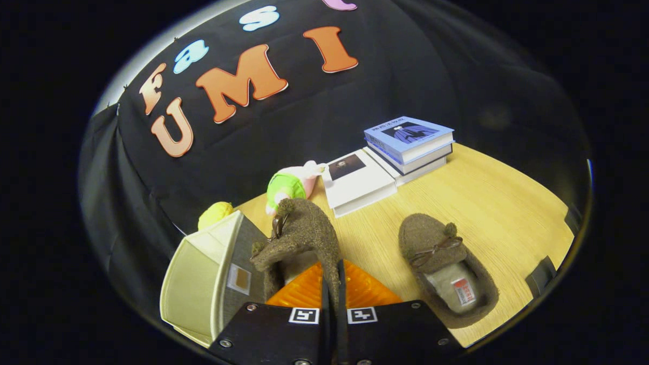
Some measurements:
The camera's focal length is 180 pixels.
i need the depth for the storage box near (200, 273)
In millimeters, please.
259
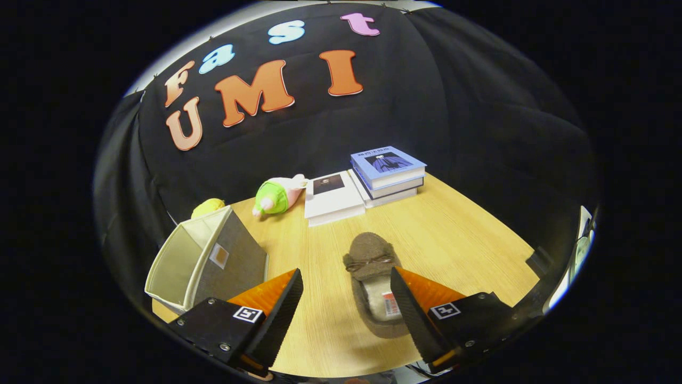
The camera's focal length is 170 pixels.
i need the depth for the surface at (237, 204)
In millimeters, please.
718
